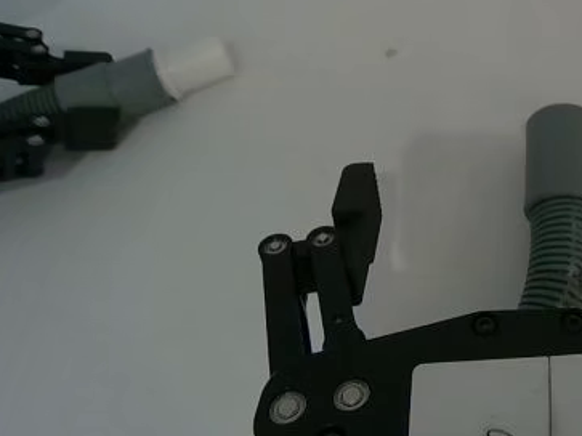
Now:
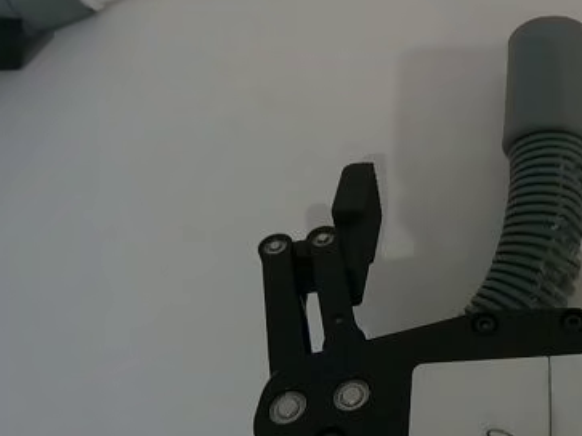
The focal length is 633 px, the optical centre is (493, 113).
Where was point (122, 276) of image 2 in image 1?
[198, 326]
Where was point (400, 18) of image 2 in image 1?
[432, 106]
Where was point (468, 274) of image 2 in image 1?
hidden
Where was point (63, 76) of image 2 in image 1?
[146, 154]
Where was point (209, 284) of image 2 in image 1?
hidden
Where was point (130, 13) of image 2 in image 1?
[203, 101]
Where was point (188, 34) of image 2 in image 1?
[252, 119]
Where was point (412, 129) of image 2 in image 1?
[445, 200]
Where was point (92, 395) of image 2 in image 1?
[174, 428]
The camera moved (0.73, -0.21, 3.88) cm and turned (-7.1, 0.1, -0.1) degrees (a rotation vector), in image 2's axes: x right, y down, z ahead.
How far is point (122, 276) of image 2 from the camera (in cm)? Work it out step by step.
Match in image 1: (198, 326)
Lens distortion: small
Corrected for the turn = (198, 326) rotated by (7.1, -0.1, 0.1) degrees = (206, 241)
Parallax in x = 206 - 122 = 84 px
Pixels from centre = 206 - 493 = -287 px
Depth = (focal length · move right - pixels from centre · move ahead) / parallax = (633 · 0.73 - (-287) · 3.88) / 84 = (462.09 - (-1113.56)) / 84 = 1575.65 / 84 = 18.8 cm
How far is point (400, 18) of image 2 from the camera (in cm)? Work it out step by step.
Match in image 1: (432, 106)
Lens distortion: small
Corrected for the turn = (432, 106) rotated by (7.1, -0.1, 0.1) degrees = (430, 27)
Parallax in x = 430 - 400 = 30 px
Pixels from centre = 430 - 493 = -63 px
Depth = (focal length · move right - pixels from centre · move ahead) / parallax = (633 · 0.73 - (-63) · 3.88) / 30 = (462.09 - (-244.44)) / 30 = 706.53 / 30 = 23.6 cm
